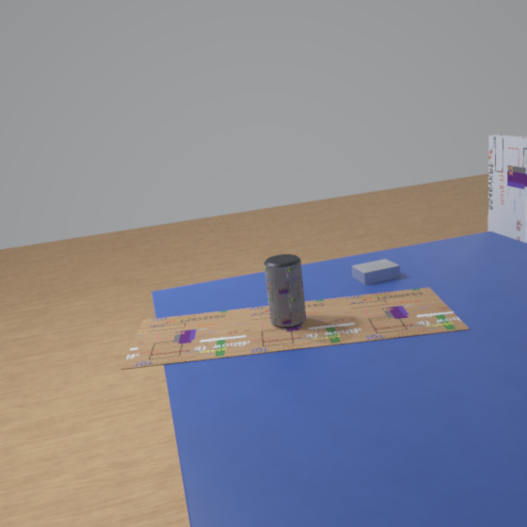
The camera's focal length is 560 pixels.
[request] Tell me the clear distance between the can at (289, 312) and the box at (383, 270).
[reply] 19.9 centimeters
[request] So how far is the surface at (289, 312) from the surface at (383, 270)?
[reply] 29.3 centimeters
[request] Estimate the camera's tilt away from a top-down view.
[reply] 73°
